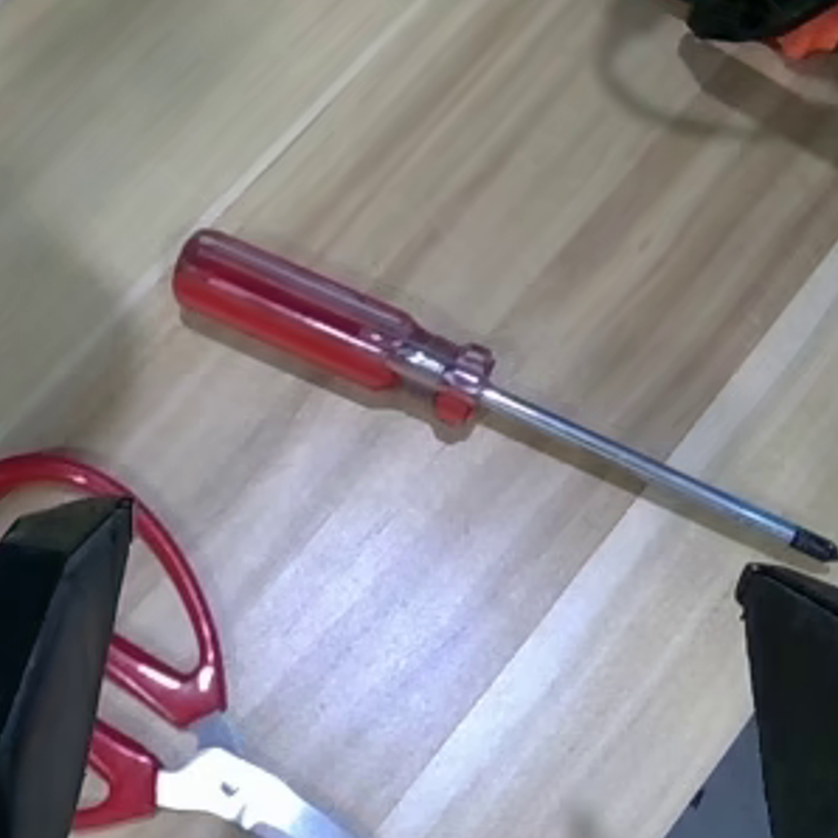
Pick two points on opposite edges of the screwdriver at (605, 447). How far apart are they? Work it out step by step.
Physical span ~ 17.9 cm
Opposite edges: (178, 258), (836, 549)
Span in pixels = sqrt((836 - 178)**2 + (549 - 258)**2) = 719 px
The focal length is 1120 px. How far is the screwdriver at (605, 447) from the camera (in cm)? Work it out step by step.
Depth = focal length * physical span / span in pixels = 1120 * 17.9 / 719 = 27.9 cm
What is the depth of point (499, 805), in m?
0.255
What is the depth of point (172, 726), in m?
0.267
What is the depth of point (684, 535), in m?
0.269
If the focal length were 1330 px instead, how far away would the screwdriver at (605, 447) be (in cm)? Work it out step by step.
Depth = focal length * physical span / span in pixels = 1330 * 17.9 / 719 = 33.1 cm
